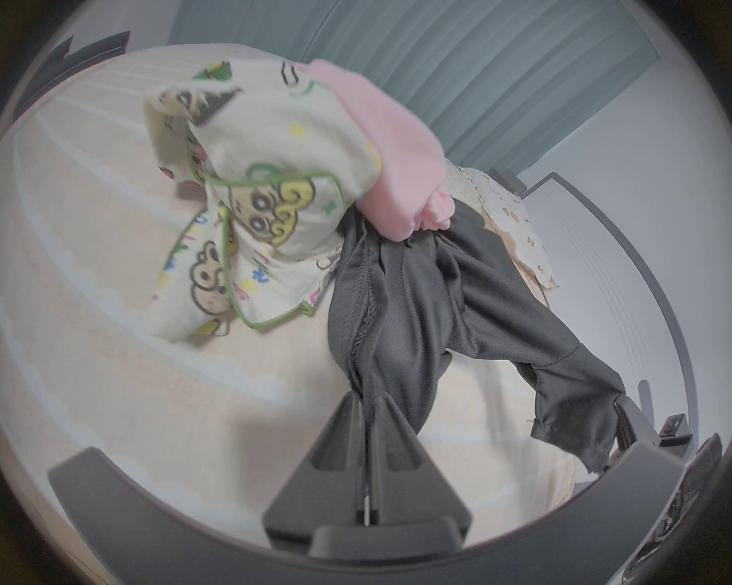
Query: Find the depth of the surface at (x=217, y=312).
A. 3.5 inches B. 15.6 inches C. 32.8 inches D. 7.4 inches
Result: A
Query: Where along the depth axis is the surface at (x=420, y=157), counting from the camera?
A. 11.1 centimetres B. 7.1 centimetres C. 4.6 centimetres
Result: A
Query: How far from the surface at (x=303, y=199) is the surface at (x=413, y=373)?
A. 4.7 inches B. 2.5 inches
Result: A
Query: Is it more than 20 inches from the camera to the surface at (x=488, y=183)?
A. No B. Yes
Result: B
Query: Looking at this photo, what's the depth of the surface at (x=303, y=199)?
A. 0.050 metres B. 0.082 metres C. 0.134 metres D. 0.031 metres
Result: B
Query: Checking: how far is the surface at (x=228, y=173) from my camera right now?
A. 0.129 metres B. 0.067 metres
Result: B
